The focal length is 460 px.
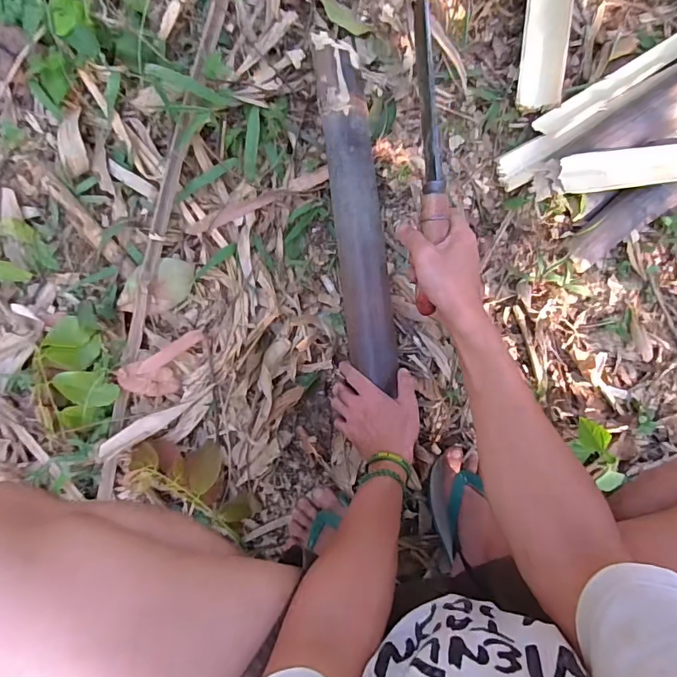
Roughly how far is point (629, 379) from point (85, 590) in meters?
0.750

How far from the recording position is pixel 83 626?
34.1 cm

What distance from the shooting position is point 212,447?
0.716 metres

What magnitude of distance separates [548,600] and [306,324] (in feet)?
1.558

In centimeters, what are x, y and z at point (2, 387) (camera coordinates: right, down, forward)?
(-47.3, 6.9, 72.1)

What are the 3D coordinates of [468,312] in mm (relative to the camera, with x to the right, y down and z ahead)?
(124, -25, 423)

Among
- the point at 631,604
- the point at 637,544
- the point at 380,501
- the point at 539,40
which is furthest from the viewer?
the point at 539,40

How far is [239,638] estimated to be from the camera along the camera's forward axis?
0.393m

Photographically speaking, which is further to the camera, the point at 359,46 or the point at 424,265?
the point at 359,46

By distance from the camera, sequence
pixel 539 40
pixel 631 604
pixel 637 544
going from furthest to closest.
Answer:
pixel 539 40, pixel 637 544, pixel 631 604

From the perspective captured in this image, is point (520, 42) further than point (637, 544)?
Yes

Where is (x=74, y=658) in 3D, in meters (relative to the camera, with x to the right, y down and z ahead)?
(-0.173, 0.213, 0.335)

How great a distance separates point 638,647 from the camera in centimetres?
24.5

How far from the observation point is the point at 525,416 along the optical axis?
1.273ft

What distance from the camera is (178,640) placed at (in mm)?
371

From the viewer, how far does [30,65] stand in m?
0.693

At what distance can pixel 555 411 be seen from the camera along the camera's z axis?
0.672m

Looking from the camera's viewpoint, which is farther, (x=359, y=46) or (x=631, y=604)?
(x=359, y=46)

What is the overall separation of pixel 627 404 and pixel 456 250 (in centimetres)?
47.2

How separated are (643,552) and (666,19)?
857 mm

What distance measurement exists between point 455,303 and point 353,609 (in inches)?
11.14

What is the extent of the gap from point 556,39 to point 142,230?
0.707 metres

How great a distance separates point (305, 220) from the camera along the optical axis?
72.7cm
